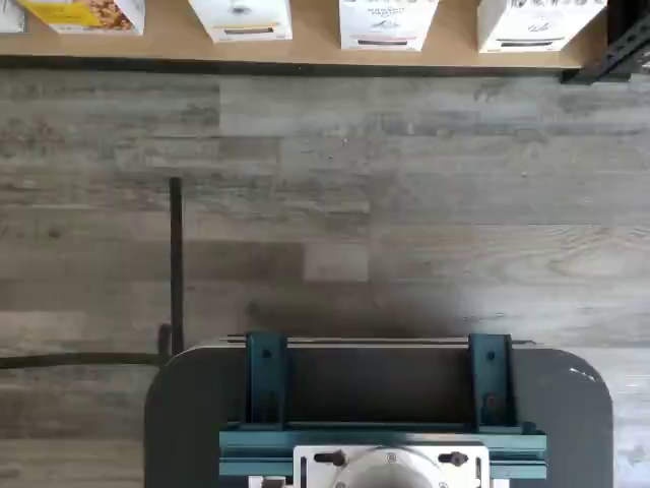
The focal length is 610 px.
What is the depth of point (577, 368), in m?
0.66
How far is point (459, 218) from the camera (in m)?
0.98
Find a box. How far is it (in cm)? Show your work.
Position in the image: (513, 25)
Edge pixels: (478, 26), (583, 26)
Apparent size = 583 − 478 = 105 px
Physical size ≈ 14.0 cm
Depth = focal length × physical size ÷ apparent size = 610 × 14.0 ÷ 105 = 81.3 cm
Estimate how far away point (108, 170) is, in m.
1.00
